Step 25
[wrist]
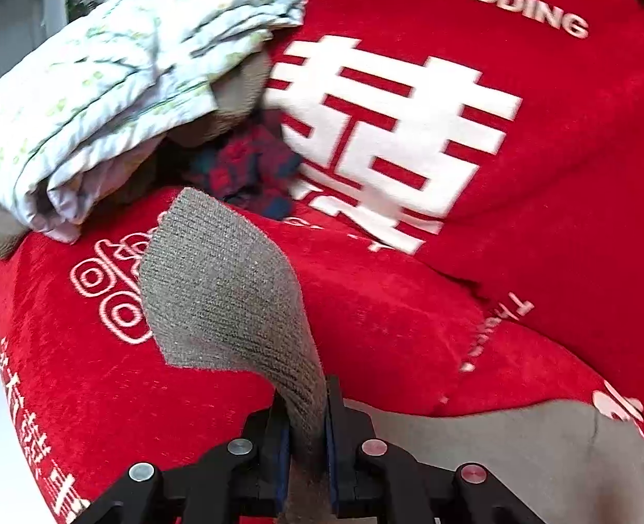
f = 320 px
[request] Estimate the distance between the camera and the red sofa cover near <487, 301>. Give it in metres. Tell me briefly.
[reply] Maybe 0.39 metres.
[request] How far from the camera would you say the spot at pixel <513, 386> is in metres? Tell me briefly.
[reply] Roughly 0.28 metres from the viewpoint.
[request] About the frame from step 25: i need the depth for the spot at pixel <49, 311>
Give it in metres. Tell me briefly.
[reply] Its depth is about 0.26 metres.
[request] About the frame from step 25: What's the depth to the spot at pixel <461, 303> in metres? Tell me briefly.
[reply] Estimated at 0.38 metres.
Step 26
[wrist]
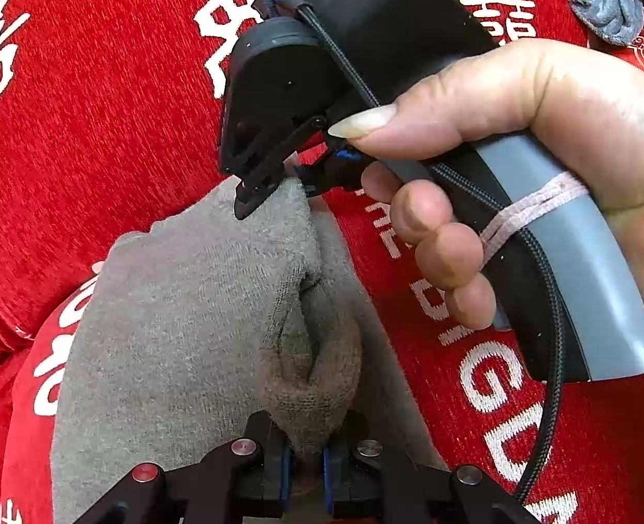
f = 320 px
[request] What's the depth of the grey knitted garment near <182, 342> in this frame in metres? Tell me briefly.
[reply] I'd say 0.15 metres.
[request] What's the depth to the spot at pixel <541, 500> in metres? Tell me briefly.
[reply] 0.09 metres, roughly.
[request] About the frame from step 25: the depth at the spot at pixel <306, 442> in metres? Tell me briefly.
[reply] Looks like 0.09 metres.
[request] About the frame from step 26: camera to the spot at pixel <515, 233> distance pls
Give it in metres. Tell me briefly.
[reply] Around 0.07 metres.
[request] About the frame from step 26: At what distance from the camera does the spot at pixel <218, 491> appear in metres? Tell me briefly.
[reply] Looks like 0.05 metres.
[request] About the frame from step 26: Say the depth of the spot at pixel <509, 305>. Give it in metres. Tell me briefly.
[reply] 0.08 metres from the camera.
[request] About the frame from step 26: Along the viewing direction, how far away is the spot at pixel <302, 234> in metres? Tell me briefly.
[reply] Around 0.16 metres.
